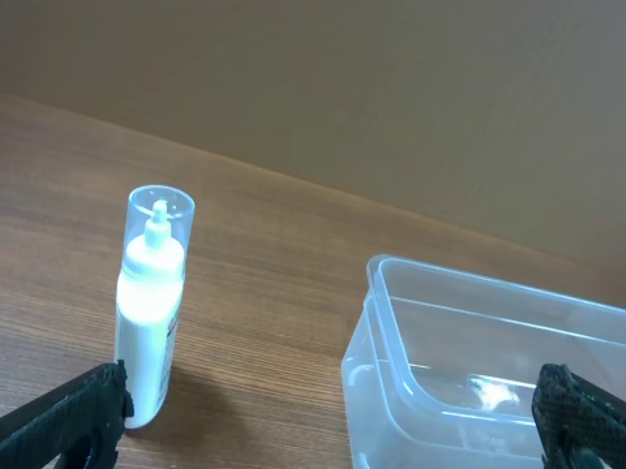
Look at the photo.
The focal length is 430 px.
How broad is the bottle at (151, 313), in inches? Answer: About 1.1 inches
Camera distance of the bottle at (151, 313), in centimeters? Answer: About 19.8 centimeters
